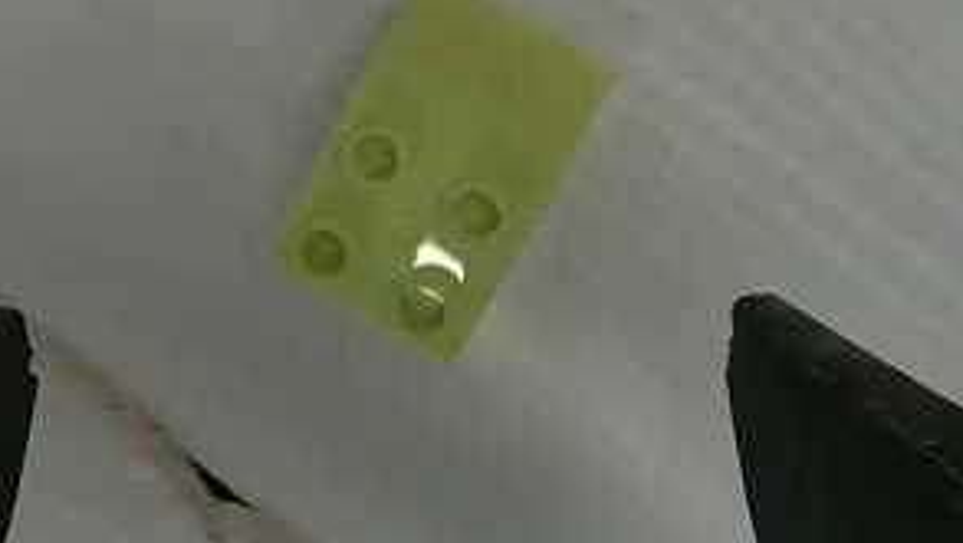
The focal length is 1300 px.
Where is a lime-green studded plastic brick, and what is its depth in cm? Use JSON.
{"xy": [442, 166], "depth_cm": 18.6}
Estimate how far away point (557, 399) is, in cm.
20.7
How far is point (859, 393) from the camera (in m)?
0.11
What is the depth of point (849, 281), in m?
0.19
